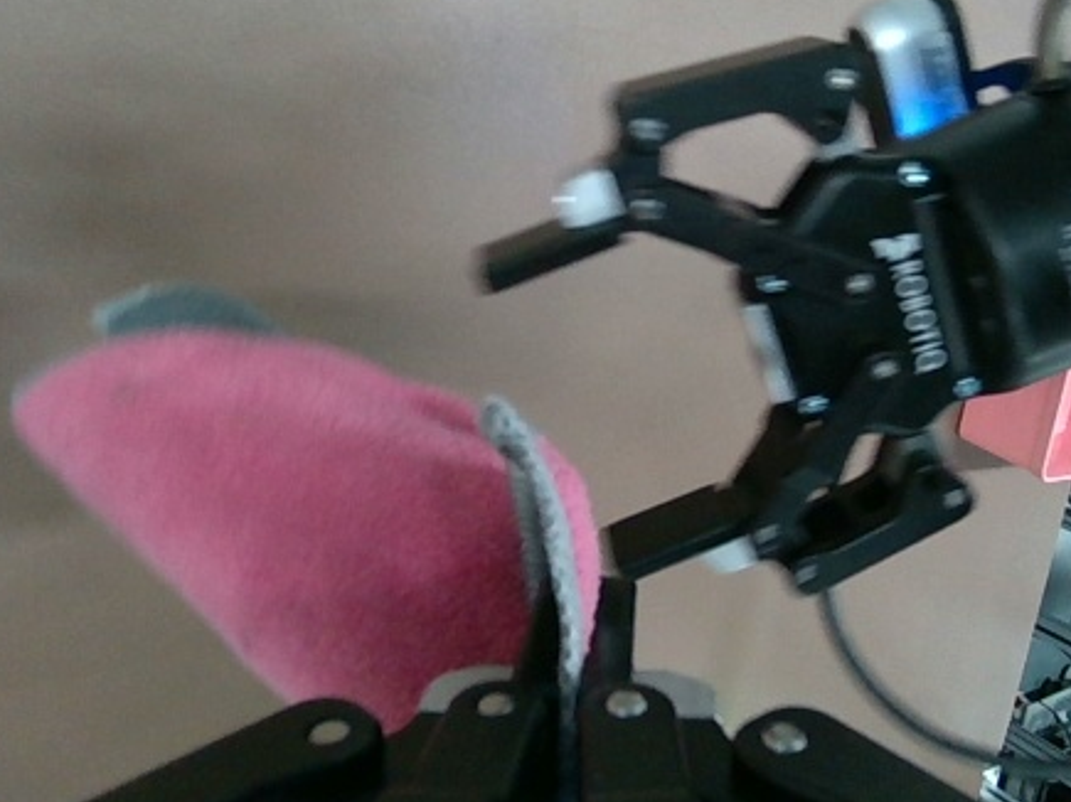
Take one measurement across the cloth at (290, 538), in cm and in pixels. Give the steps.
Physical size: about 6.6 cm
Edge pixels: (209, 621), (437, 390)
Size in the image = sqrt((437 - 209)^2 + (621 - 390)^2) = 325 px
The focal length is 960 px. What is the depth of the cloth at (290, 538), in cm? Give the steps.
Distance = focal length * physical size / size in the image = 960 * 6.6 / 325 = 19.5 cm
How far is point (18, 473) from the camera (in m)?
0.444
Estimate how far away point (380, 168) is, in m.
0.522
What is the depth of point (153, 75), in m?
0.445
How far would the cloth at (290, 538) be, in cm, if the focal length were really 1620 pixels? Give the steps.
Distance = focal length * physical size / size in the image = 1620 * 6.6 / 325 = 32.9 cm
